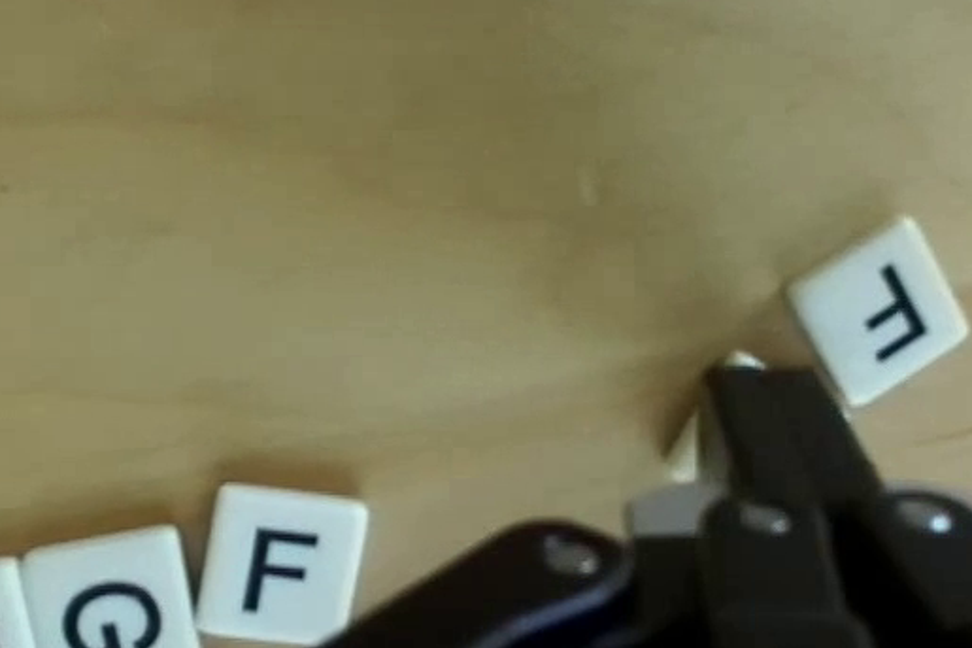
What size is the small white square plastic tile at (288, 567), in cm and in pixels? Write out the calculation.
True size ≈ 1.8 cm
Endpoints: (207, 556), (357, 577)
Size in pixels = √((357 - 207)² + (577 - 556)²) = 151 px
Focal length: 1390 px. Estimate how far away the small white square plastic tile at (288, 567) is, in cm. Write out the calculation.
Distance from the camera = focal length · true size / size in pixels = 1390 · 1.8 / 151 = 16.6 cm
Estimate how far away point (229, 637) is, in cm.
17.5
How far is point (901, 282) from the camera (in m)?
0.177
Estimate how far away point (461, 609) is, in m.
0.113
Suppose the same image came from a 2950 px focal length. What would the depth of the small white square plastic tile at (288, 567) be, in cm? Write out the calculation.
Distance from the camera = focal length · true size / size in pixels = 2950 · 1.8 / 151 = 35.2 cm
